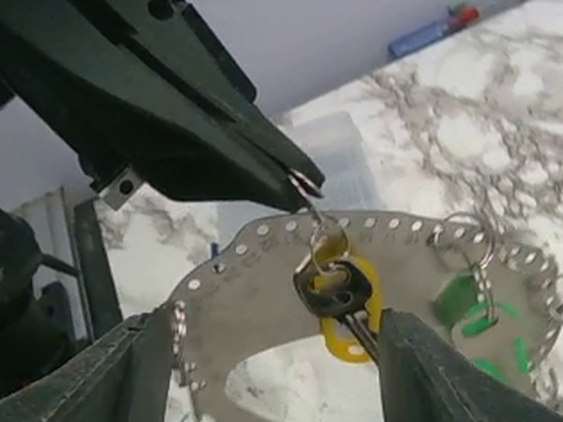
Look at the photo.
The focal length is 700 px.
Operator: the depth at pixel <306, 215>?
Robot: Estimated at 23.3 centimetres.
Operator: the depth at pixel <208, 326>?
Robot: Estimated at 22.8 centimetres.
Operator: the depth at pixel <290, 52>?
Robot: Estimated at 84.3 centimetres.
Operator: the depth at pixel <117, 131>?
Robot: Estimated at 26.1 centimetres.
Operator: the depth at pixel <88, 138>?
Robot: Estimated at 27.7 centimetres.
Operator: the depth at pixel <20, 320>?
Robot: Estimated at 53.0 centimetres.
